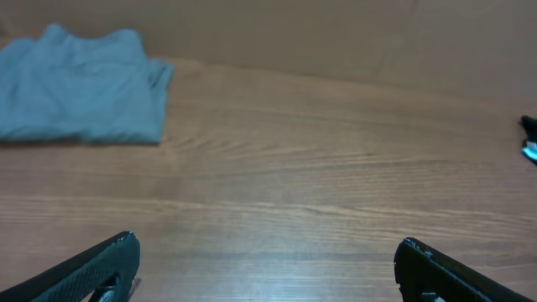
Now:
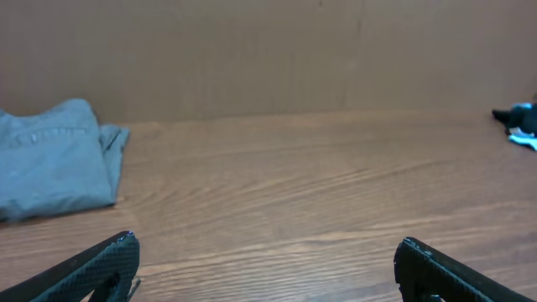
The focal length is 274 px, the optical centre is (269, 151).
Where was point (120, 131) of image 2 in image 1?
[165, 67]
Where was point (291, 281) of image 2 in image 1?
[288, 237]
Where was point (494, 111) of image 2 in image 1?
[524, 118]
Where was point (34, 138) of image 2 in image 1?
[95, 68]
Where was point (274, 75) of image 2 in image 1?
[317, 37]
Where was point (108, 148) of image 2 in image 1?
[154, 86]
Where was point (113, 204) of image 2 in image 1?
[159, 143]
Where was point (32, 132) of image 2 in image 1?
[91, 61]
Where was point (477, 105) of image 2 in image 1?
[513, 103]
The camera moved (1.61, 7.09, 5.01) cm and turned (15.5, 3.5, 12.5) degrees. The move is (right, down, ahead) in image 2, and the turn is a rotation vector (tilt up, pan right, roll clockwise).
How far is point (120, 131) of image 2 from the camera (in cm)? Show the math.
In image 1: (165, 67)
Lens distortion: small
With the camera's turn undone = (165, 67) rotated by (-15.5, -3.5, -12.5) degrees = (142, 168)
Disparity in y = 168 − 131 = 37 px
Pixels from centre = 168 − 151 = 17 px
Depth = (focal length × move down − pixels from centre × move ahead) / disparity = (274 × 7.09 − 17 × 5.01) / 37 = (1942.66 − 85.17) / 37 = 1857.49 / 37 = 50.2 cm
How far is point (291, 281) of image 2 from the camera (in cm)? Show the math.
In image 1: (288, 237)
Lens distortion: small
With the camera's turn undone = (288, 237) rotated by (-15.5, -3.5, -12.5) degrees = (302, 322)
Disparity in y = 322 − 281 = 41 px
Pixels from centre = 322 − 151 = 171 px
Depth = (focal length × move down − pixels from centre × move ahead) / disparity = (274 × 7.09 − 171 × 5.01) / 41 = (1942.66 − 856.71) / 41 = 1085.95 / 41 = 26.5 cm
